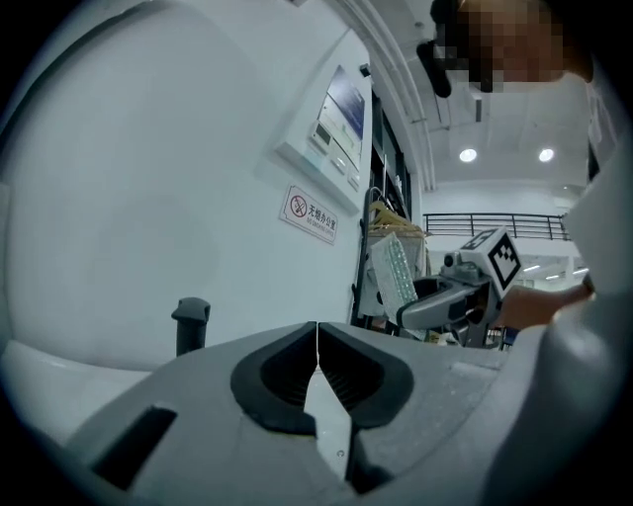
Figure out whether pixel 213,291 or pixel 398,296 is nearer the camera.
pixel 398,296

Compute the depth of pixel 221,264 in camera coordinates. A rough figure will do.
about 0.28 m

quick check: pixel 225,260 or pixel 379,261 closer to cam?
pixel 379,261

which is deeper pixel 317,167 or pixel 201,279
pixel 317,167

how far away is pixel 213,291 from pixel 201,279
A rough figure will do.
about 0.03 m

